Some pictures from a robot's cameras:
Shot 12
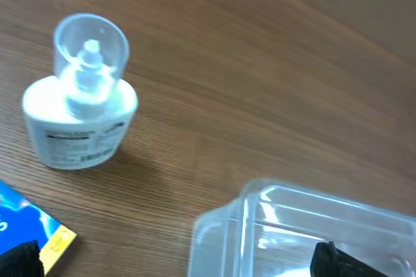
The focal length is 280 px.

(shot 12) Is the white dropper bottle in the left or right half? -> Left
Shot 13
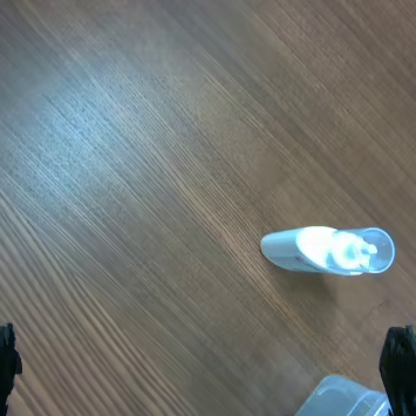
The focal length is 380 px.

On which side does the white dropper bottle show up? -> Right
